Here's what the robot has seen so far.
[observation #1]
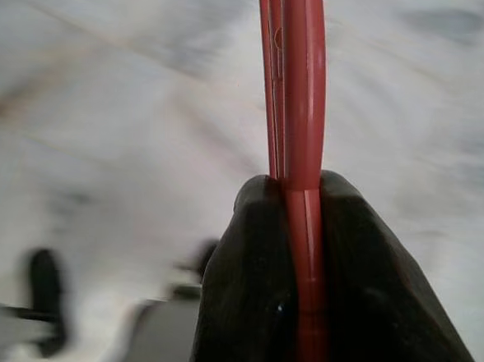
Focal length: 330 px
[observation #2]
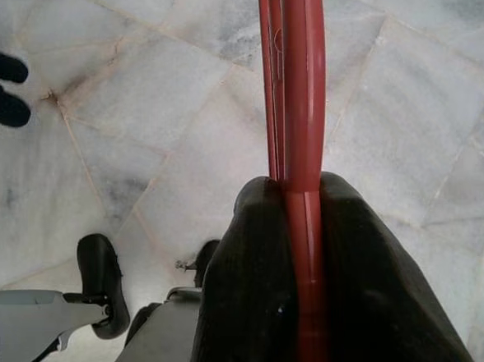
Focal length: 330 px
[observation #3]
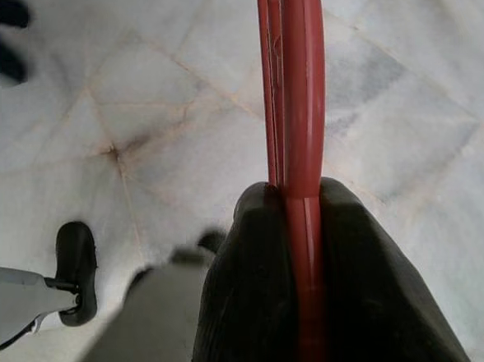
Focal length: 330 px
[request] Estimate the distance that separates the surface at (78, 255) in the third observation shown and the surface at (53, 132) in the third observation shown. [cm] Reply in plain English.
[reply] The direct distance between the surface at (78, 255) in the third observation shown and the surface at (53, 132) in the third observation shown works out to 23.7 centimeters.
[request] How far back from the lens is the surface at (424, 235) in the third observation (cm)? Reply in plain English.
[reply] The camera sees the surface at (424, 235) in the third observation at a depth of 66.2 centimeters.
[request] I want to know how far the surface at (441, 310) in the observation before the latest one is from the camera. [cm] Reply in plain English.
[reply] Relative to the camera, the surface at (441, 310) in the observation before the latest one sits at a depth of 5.9 centimeters.
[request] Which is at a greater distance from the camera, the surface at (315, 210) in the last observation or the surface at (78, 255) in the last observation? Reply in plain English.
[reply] Comparing the surface at (315, 210) in the last observation with the surface at (78, 255) in the last observation, the object at greater depth is the surface at (78, 255) in the last observation.
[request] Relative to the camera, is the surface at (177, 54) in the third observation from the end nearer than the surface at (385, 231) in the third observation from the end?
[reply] No.
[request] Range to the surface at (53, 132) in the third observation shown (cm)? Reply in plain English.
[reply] The estimated depth of the surface at (53, 132) in the third observation shown from the camera is 62.3 centimeters.
